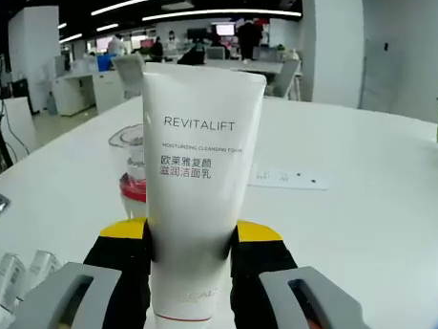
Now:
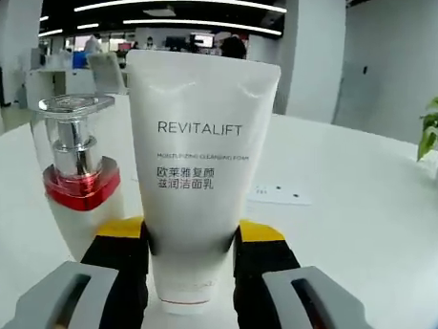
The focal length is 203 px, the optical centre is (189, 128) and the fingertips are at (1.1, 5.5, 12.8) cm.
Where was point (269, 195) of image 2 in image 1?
[289, 182]
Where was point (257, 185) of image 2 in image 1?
[277, 172]
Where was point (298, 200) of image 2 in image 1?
[315, 185]
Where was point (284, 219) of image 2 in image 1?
[301, 205]
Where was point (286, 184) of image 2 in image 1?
[306, 170]
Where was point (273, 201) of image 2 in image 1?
[292, 187]
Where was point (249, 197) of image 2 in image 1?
[268, 184]
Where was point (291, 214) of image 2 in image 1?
[307, 200]
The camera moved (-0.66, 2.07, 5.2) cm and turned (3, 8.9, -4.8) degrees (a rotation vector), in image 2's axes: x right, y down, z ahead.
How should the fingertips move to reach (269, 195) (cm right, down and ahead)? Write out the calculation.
In image 1: (289, 182)
Lens distortion: too large to triangulate
Depth: about 29.1 cm
Right of the camera: about 12.7 cm
Down from the camera: about 10.7 cm
From the fingertips = (right, down, depth) - fingertips = (12.7, 10.7, 29.1) - (1.1, 5.5, 12.8) = (11.6, 5.2, 16.3) cm
Would the fingertips close on that exact spot? no
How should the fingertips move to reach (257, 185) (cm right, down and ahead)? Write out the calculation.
In image 1: (277, 172)
Lens distortion: too large to triangulate
Depth: about 31.9 cm
Right of the camera: about 11.4 cm
Down from the camera: about 9.6 cm
From the fingertips = (right, down, depth) - fingertips = (11.4, 9.6, 31.9) - (1.1, 5.5, 12.8) = (10.3, 4.1, 19.1) cm
Would the fingertips close on that exact spot? no
